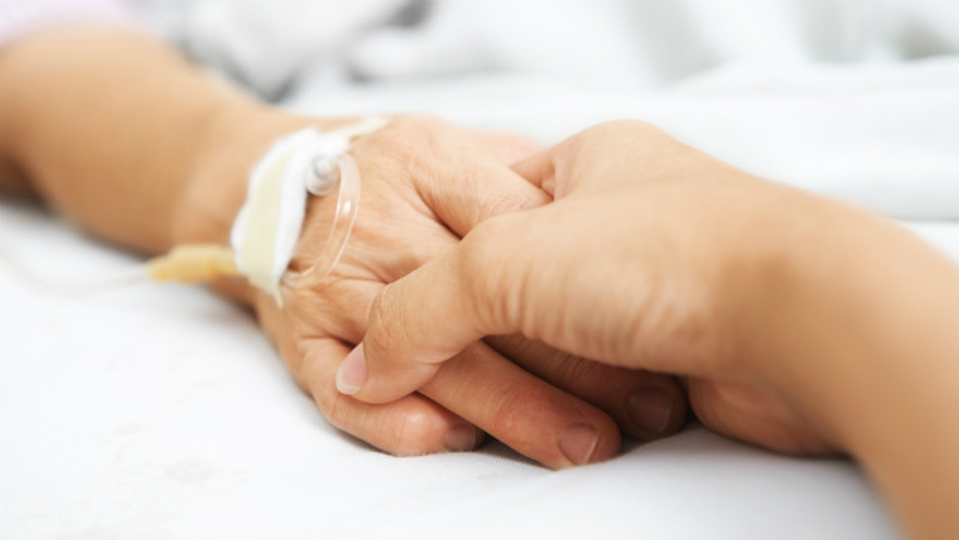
Estimate the distance that separates the white medical tape at (288, 201) and the point at (363, 189). Tell me briefly. Answer: Approximately 24 millimetres.
Estimate the distance that separates the point at (570, 449) and the point at (138, 231). Tell me briefly. Answer: Approximately 238 millimetres.
What's the depth to the white medical tape? Tell me briefly. Answer: Roughly 365 millimetres from the viewpoint.
depth from camera for the point at (363, 189)
Tell me briefly. Answer: Roughly 359 millimetres.
What's the distance from my viewpoint to the point at (372, 431)? Tell me briefly. Answer: It's about 323 millimetres away.
How much farther into the scene does the point at (138, 231) lie than the point at (570, 449)? Tell me briefly. Answer: Approximately 171 millimetres.
